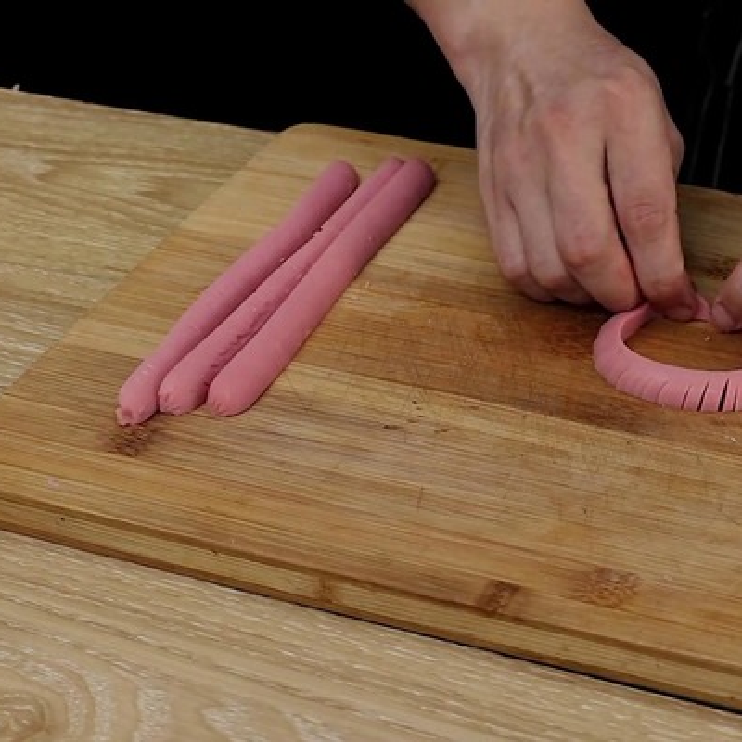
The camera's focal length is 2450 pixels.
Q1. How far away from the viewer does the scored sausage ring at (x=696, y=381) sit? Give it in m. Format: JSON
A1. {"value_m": 0.946}

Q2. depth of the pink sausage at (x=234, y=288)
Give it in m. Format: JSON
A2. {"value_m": 1.000}

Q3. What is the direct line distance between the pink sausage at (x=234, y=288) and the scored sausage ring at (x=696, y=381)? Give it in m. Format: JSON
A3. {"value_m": 0.198}

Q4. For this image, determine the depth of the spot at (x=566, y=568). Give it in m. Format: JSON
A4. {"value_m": 0.863}

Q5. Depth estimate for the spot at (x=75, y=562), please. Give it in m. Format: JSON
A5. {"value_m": 0.894}

